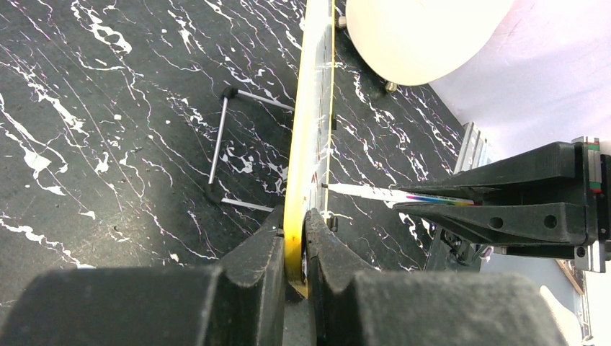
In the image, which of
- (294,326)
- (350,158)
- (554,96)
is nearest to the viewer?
(294,326)

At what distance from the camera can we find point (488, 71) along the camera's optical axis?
26.90 inches

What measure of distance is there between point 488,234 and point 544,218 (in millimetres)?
48

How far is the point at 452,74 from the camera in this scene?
0.72 metres

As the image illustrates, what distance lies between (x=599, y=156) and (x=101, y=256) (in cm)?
37.0

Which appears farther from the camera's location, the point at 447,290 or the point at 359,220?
the point at 359,220

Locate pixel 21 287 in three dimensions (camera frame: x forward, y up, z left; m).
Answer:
(0.233, -0.085, 0.211)

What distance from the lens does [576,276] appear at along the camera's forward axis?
2.742 ft

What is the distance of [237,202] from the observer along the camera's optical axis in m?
0.35

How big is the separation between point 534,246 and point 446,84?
62.1 centimetres

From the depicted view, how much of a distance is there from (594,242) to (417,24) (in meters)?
0.42

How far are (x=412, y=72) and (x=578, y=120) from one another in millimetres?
430

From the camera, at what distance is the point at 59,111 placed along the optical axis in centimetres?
28.6

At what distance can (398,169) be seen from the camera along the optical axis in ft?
1.80

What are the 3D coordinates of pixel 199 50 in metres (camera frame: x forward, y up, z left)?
(0.397, 0.161, 0.128)

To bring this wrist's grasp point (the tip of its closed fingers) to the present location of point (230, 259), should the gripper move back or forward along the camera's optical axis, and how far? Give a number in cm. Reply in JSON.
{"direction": "back", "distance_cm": 6.4}

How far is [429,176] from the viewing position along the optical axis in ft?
1.96

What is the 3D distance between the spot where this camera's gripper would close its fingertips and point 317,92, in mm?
59

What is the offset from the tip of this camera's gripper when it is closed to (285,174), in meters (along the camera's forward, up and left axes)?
(0.260, 0.020, 0.016)

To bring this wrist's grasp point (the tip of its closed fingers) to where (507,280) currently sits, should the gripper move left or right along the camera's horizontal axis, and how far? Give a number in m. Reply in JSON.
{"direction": "right", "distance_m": 0.025}

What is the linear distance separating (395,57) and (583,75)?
402 millimetres

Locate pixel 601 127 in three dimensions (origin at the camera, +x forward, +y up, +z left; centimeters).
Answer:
(65.4, 10.4, -64.2)

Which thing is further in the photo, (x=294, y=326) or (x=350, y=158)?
(x=350, y=158)

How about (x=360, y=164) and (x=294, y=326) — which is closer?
(x=294, y=326)

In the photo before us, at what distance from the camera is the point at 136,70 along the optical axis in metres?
0.34

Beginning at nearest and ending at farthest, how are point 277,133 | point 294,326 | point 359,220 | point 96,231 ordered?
1. point 96,231
2. point 294,326
3. point 277,133
4. point 359,220

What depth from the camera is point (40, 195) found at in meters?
0.26
